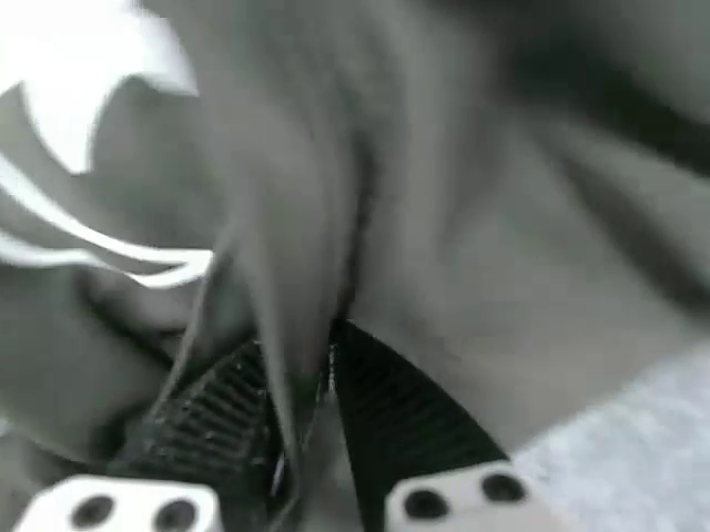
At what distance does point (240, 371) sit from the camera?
107mm

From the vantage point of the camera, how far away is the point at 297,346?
4.60 inches

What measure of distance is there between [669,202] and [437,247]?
0.054m

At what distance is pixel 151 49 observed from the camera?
0.100 meters

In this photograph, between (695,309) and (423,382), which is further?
(695,309)

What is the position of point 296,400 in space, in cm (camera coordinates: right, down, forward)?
(-1.2, 3.3, 11.8)

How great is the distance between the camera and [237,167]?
0.343 ft

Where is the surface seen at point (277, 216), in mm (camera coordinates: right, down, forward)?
(-15, -9, 109)

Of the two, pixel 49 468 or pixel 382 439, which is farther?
pixel 49 468

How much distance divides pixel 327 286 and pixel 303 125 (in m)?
0.038

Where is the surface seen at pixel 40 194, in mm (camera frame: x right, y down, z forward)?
(-70, -15, 116)

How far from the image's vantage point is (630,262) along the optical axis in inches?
4.96

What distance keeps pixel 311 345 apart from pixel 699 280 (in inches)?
3.72

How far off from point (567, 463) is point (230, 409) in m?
0.101

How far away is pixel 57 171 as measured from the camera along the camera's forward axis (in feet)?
0.370

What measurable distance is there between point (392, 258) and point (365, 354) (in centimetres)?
2.6

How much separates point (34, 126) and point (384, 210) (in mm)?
79

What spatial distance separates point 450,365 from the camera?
0.135 m

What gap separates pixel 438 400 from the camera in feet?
0.324

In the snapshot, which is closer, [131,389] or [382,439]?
[382,439]

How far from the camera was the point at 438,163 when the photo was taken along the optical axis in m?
0.118
